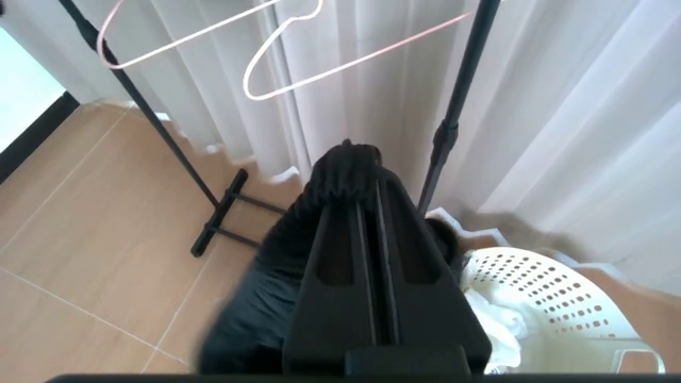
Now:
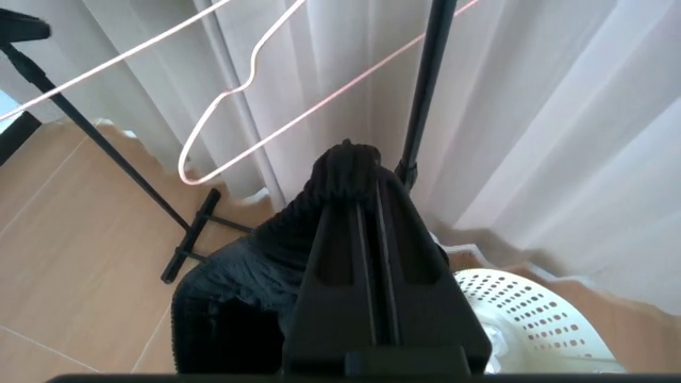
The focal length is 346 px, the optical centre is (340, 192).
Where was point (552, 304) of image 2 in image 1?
[576, 285]
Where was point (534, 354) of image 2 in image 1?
[555, 337]
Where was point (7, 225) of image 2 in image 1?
[48, 197]
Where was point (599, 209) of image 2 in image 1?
[627, 189]
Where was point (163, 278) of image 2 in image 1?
[192, 251]
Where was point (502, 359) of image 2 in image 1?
[523, 341]
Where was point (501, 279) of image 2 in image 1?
[525, 259]
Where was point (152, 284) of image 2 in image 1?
[182, 257]
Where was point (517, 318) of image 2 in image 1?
[538, 302]
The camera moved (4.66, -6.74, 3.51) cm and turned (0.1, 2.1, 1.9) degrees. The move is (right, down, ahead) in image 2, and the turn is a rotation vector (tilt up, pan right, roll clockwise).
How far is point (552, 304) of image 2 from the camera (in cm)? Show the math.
Same point in image 1: (576, 285)
Lens distortion: small
Corrected for the turn = (576, 285) rotated by (-0.1, -2.1, -1.9) degrees = (561, 276)
Shift in y = 276 - 304 = -28 px
Pixels from centre = 276 - 192 = 84 px
Depth = (focal length * move down - pixels from centre * move ahead) / shift = (346 * (-6.74) - 84 * 3.51) / (-28) = (-2332.04 - 294.84) / (-28) = -2626.88 / (-28) = 93.8 cm
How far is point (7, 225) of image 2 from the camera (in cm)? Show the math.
Same point in image 1: (48, 197)
Lens distortion: too large to triangulate
Estimated depth: about 138.9 cm
